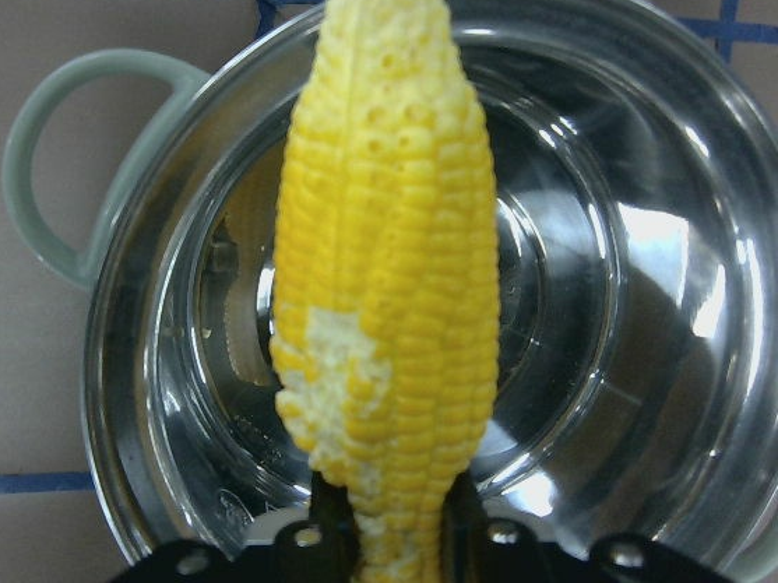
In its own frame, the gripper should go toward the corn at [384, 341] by 0.3 cm left and 4.5 cm up.
